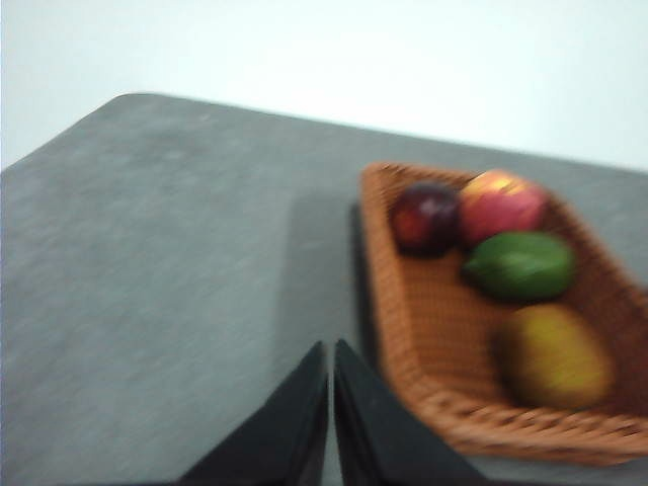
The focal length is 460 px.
**Which half, bottom or top, does the yellow-brown fruit occupy after the frame is given a three-quarter turn clockwise?**
top

**Is it true that the part of the wicker basket seen at (x=426, y=334) is anywhere but the right half of the image?**
no

**Is a small rightward camera yaw a good way to centre the yellow-brown fruit?**
yes

